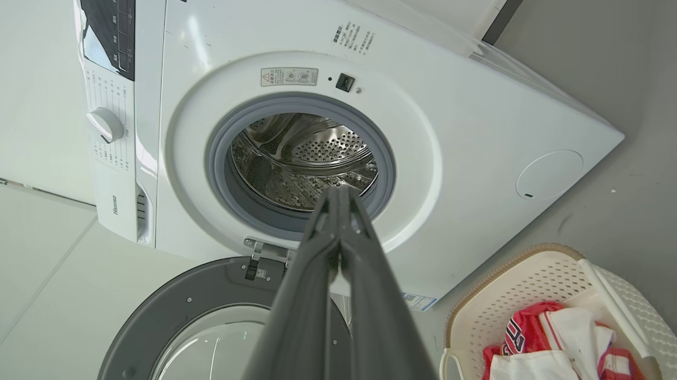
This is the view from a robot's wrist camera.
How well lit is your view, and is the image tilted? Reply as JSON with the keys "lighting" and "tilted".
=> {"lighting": "bright", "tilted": true}
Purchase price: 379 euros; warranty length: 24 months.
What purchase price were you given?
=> The purchase price is 379 euros.
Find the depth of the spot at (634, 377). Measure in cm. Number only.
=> 36.6
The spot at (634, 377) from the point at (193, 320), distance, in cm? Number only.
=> 68.1
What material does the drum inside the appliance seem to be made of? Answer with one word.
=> Metal
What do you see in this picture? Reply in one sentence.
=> A white front-loading washing machine stands with its round door open, next to a light-coloured basket holding red and white fabric, with dark gripper fingers in the foreground.
